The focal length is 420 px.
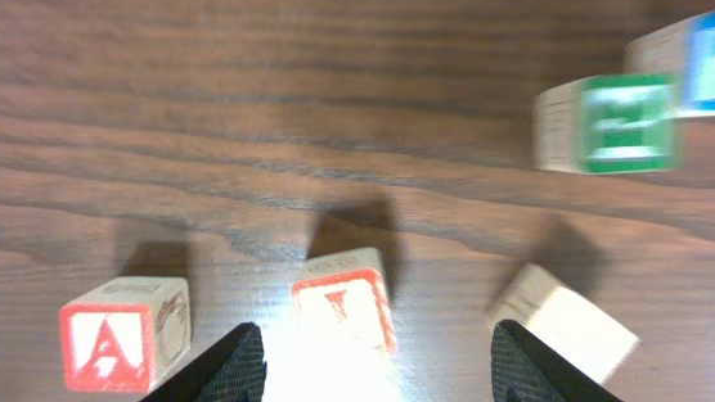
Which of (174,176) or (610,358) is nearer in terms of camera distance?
(610,358)

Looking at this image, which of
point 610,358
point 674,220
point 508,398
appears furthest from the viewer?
point 674,220

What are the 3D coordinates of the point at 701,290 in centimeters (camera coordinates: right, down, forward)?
(14.0, 3.7, 16.3)

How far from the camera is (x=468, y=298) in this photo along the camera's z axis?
0.167 meters

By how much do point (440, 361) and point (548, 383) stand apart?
11.5 centimetres

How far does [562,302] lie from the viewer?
13.5 centimetres

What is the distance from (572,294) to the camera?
0.135 metres

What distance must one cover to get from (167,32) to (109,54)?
0.078ft

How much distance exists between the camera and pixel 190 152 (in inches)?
6.44

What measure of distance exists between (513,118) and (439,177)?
36mm

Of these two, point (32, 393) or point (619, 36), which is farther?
point (32, 393)

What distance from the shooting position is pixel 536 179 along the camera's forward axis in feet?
0.525

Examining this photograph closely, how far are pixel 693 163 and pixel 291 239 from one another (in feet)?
0.526

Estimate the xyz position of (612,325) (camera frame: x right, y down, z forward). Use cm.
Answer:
(8.5, 4.2, 13.6)

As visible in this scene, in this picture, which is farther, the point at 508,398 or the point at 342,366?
the point at 342,366

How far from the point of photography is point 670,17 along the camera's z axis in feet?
0.494

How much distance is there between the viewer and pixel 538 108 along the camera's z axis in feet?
0.513

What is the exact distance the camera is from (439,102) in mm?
158

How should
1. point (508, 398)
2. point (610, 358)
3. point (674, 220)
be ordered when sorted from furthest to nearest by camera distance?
point (674, 220)
point (610, 358)
point (508, 398)

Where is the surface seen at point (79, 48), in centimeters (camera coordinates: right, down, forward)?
(-10.5, -5.8, 16.0)

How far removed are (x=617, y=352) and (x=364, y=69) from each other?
133 mm

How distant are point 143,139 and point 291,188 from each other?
6.0cm

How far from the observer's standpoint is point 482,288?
0.166 m
